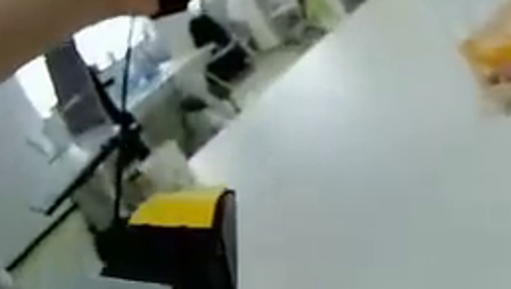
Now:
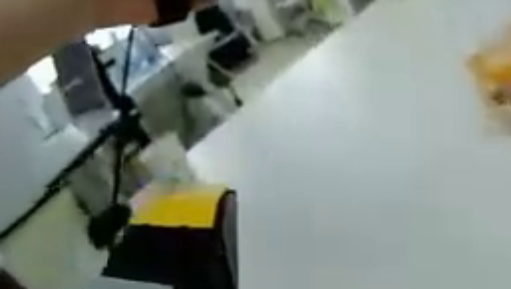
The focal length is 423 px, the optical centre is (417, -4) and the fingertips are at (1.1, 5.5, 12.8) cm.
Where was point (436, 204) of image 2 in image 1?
[435, 188]
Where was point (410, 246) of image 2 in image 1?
[411, 232]
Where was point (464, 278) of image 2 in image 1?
[465, 261]
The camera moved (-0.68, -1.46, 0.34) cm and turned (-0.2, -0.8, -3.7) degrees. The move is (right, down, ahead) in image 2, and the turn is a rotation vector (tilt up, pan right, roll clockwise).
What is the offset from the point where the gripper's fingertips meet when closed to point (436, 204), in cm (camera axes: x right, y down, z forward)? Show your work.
Same point in image 1: (435, 188)
Lens distortion: too large to triangulate
Estimated depth ≈ 33.3 cm
Right of the camera ≈ 1.6 cm
Down from the camera ≈ 17.9 cm
Offset = (right, down, depth) − fingertips = (1.6, 17.9, 33.3) − (1.1, 5.5, 12.8) = (0.5, 12.4, 20.5) cm
Is that point where the fingertips would close? no
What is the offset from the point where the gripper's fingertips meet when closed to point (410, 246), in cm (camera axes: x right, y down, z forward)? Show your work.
Same point in image 1: (411, 232)
Lens distortion: too large to triangulate
Estimated depth ≈ 29.5 cm
Right of the camera ≈ -0.5 cm
Down from the camera ≈ 19.9 cm
Offset = (right, down, depth) − fingertips = (-0.5, 19.9, 29.5) − (1.1, 5.5, 12.8) = (-1.6, 14.4, 16.7) cm
Is that point where the fingertips would close? no
